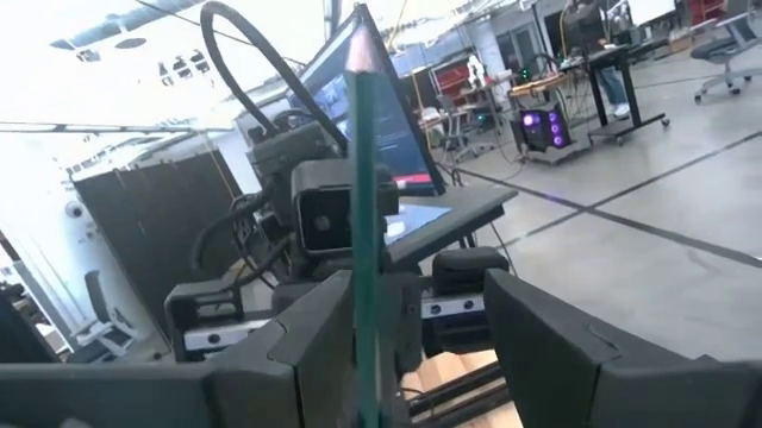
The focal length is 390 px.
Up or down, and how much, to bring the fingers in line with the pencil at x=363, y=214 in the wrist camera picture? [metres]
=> 0.018 up
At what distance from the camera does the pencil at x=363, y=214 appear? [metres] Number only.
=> 0.107
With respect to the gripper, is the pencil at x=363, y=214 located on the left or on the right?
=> left
